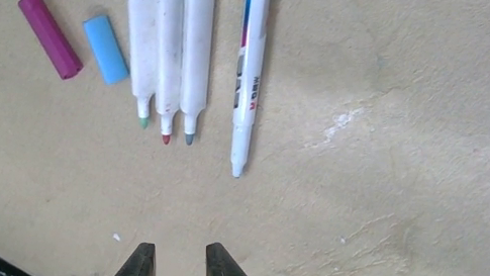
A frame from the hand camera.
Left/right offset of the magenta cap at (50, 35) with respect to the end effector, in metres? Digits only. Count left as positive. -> +0.064
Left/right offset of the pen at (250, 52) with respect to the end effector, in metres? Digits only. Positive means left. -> -0.028
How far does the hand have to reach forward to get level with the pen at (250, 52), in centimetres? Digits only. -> 7.6
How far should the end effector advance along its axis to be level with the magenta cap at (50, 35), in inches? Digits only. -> 4.5
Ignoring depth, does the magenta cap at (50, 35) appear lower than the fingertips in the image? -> no
